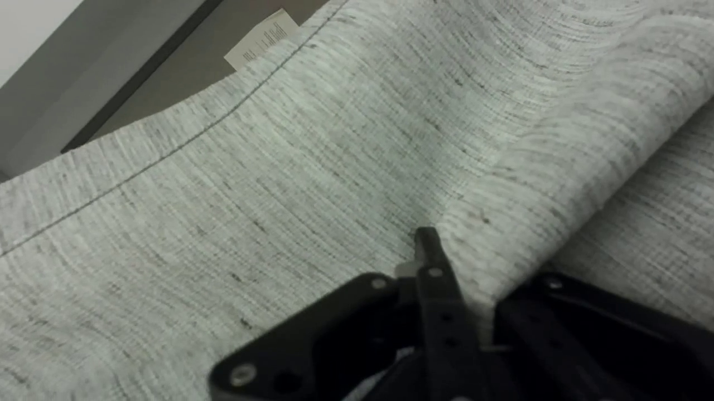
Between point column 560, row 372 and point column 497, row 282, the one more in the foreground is point column 560, row 372.
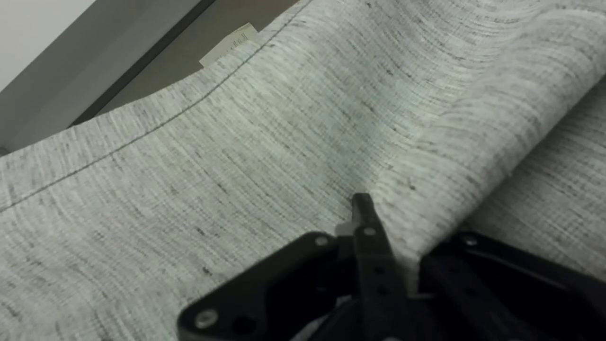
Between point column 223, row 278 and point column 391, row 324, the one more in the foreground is point column 391, row 324.
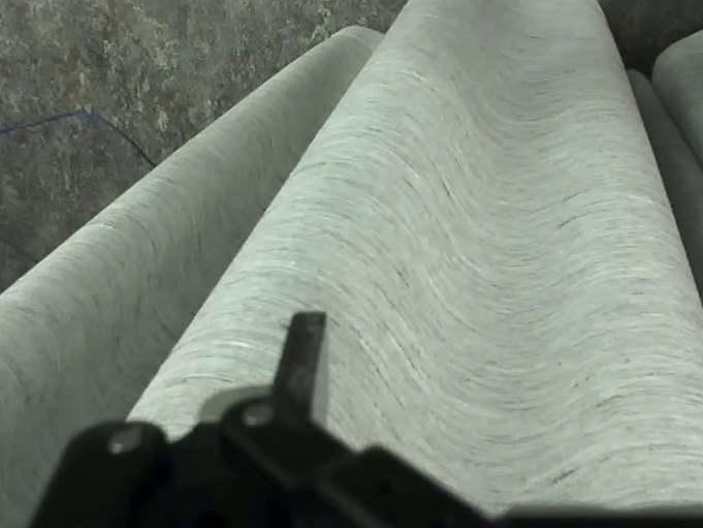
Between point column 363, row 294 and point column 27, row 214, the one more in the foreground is point column 363, row 294.
